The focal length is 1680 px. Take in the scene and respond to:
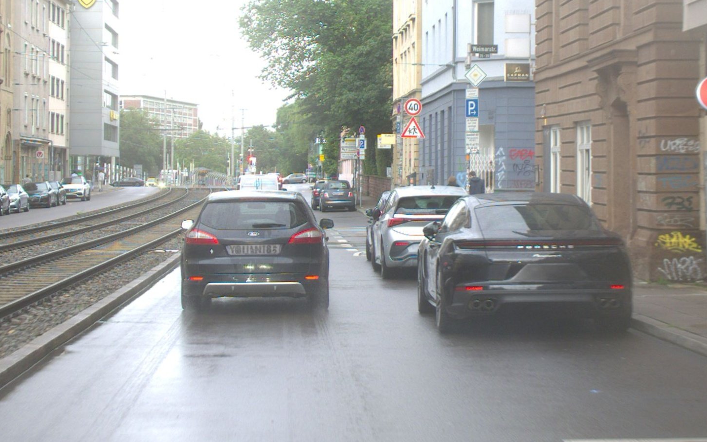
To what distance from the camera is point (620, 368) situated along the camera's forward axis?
45.6ft

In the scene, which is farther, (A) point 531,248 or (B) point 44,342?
(A) point 531,248

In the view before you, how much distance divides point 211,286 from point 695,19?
10.3 m

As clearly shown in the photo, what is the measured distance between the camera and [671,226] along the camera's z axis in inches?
1030

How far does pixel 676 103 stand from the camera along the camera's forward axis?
25946 millimetres

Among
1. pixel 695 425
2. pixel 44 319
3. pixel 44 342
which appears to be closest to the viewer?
pixel 695 425

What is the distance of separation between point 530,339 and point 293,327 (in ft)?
8.24

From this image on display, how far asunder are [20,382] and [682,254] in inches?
609

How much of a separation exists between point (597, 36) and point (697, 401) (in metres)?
21.7

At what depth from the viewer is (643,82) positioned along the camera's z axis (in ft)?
89.9

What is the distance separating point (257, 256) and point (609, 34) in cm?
1403

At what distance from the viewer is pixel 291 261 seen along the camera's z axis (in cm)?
1927

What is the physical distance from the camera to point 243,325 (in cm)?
1910

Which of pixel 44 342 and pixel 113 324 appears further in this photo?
pixel 113 324

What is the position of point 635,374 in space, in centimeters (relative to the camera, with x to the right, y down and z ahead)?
(223, 121, 1335)

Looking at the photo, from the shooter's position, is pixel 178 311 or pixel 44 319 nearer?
pixel 44 319

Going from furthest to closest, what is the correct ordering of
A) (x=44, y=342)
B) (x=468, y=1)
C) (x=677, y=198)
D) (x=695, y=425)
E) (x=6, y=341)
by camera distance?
1. (x=468, y=1)
2. (x=677, y=198)
3. (x=6, y=341)
4. (x=44, y=342)
5. (x=695, y=425)

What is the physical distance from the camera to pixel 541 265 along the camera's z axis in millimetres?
16237

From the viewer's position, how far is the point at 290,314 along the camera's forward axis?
64.1 feet

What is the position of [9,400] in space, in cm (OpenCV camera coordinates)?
(-246, 128, 1193)

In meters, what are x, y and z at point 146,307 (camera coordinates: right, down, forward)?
(-2.51, 1.04, 20.23)

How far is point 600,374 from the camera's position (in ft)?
44.1

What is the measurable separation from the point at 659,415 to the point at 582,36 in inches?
937
